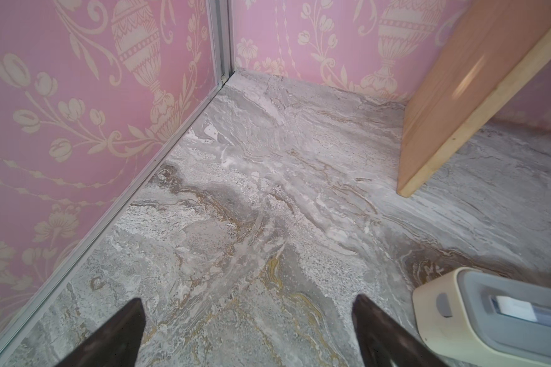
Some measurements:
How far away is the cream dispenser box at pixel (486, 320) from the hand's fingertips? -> Looks like 17.5 centimeters.
